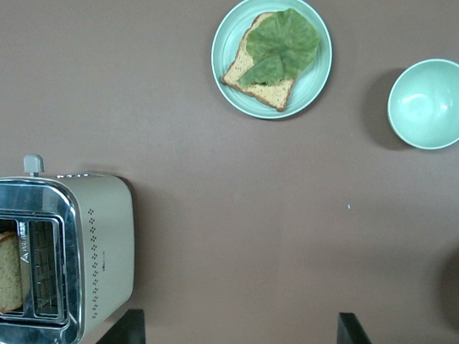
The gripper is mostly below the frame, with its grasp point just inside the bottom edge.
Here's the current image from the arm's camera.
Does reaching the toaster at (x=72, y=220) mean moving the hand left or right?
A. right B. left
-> B
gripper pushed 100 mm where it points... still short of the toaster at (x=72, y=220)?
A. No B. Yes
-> B
